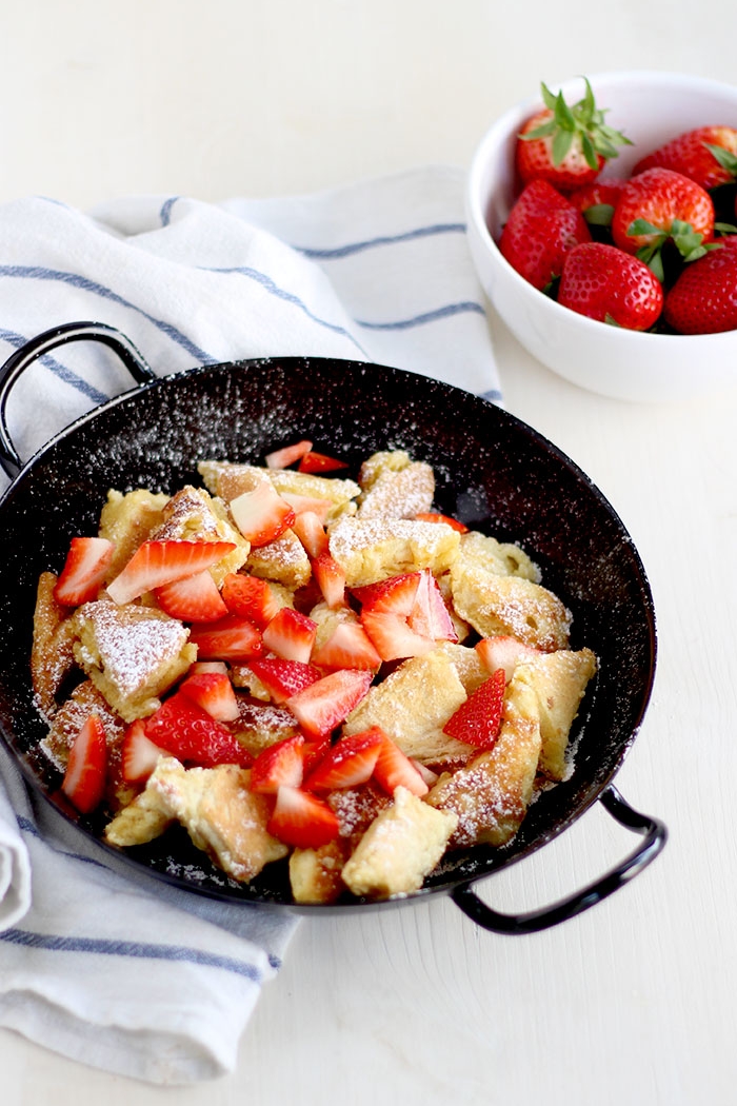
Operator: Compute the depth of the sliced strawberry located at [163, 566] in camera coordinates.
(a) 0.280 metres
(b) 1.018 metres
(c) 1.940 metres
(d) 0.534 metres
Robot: (d) 0.534 metres
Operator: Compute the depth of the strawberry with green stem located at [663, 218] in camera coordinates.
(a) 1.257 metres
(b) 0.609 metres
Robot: (b) 0.609 metres
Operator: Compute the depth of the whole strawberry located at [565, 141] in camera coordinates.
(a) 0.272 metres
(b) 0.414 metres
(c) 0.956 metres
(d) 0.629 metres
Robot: (d) 0.629 metres
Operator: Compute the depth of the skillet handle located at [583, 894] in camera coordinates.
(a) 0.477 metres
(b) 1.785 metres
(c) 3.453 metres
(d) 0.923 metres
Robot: (a) 0.477 metres
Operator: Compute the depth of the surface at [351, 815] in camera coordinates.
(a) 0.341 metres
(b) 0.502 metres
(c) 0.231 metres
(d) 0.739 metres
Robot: (b) 0.502 metres
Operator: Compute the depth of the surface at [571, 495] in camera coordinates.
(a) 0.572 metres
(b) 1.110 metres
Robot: (a) 0.572 metres
